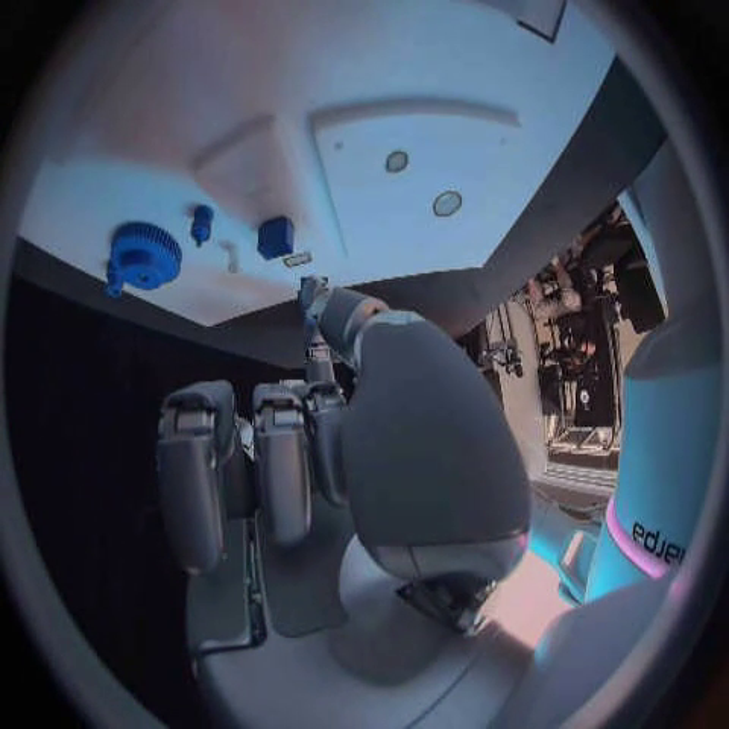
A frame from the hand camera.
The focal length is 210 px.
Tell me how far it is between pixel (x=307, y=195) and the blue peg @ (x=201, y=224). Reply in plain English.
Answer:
I'd say 7.0 centimeters.
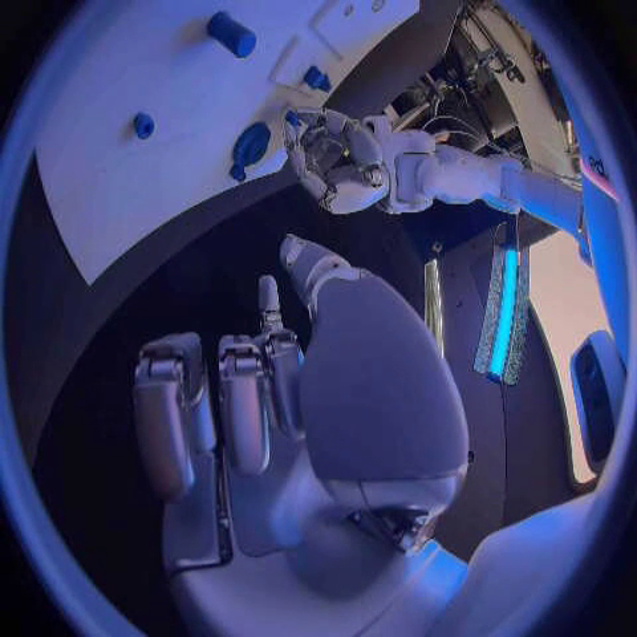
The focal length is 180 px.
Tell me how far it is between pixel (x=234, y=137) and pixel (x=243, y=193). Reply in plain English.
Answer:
I'd say 19.7 centimeters.
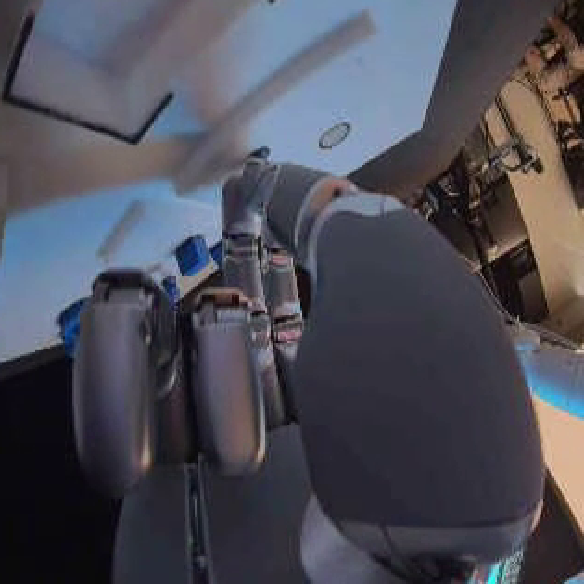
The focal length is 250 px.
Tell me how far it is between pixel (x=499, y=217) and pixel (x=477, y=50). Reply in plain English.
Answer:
I'd say 133.5 centimeters.
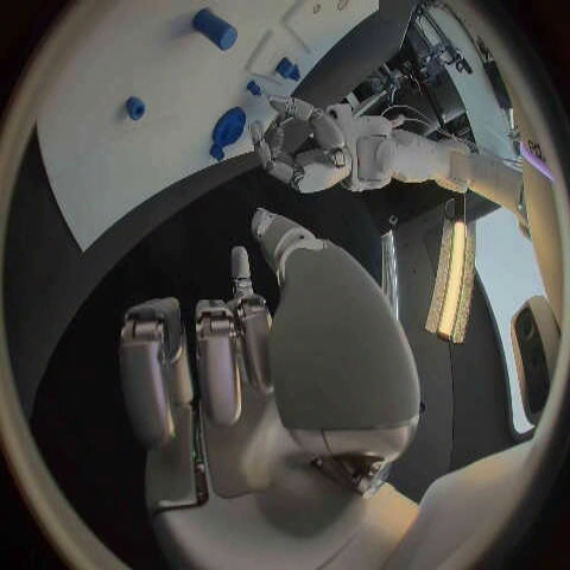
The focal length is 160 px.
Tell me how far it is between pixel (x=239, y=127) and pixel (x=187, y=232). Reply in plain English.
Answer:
I'd say 20.9 centimeters.
